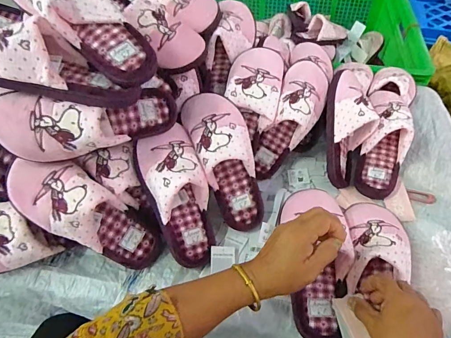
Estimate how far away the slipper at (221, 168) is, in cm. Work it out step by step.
Edges: (199, 93), (258, 226)
Real size parallel to the image plane: about 24.6 cm
Size in the image = sqrt((258 - 199)^2 + (226 - 93)^2) = 145 px
Focal length: about 340 px
Depth = focal length * real size / size in the image = 340 * 24.6 / 145 = 57.7 cm
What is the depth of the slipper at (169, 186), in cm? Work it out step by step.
Edges: (152, 136), (206, 264)
Real size parallel to the image plane: about 22.1 cm
Size in the image = sqrt((206 - 152)^2 + (264 - 136)^2) = 139 px
Depth = focal length * real size / size in the image = 340 * 22.1 / 139 = 54.1 cm
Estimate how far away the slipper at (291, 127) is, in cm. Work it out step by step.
Edges: (312, 61), (263, 179)
Real size parallel to the image plane: about 24.7 cm
Size in the image = sqrt((312 - 263)^2 + (179 - 61)^2) = 128 px
Depth = focal length * real size / size in the image = 340 * 24.7 / 128 = 65.6 cm
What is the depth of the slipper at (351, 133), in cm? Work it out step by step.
Edges: (348, 63), (348, 186)
Real size parallel to the image plane: about 23.9 cm
Size in the image = 186 - 63 = 123 px
Depth = focal length * real size / size in the image = 340 * 23.9 / 123 = 66.1 cm
